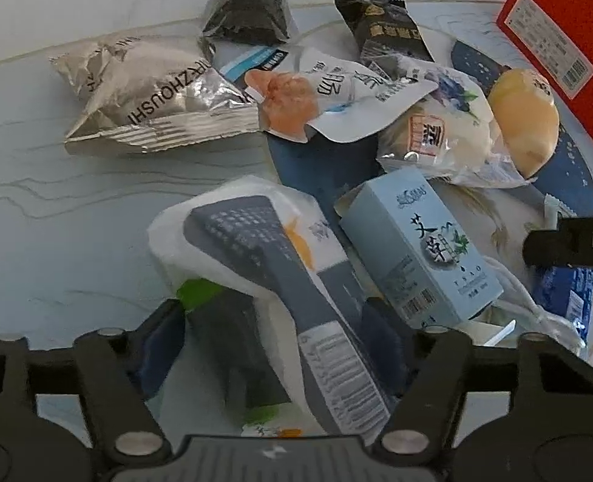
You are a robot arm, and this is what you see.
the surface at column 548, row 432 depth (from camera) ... 0.059 metres
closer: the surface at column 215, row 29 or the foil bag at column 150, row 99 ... the foil bag at column 150, row 99
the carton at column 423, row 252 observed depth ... 0.181 metres
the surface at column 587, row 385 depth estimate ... 0.072 metres
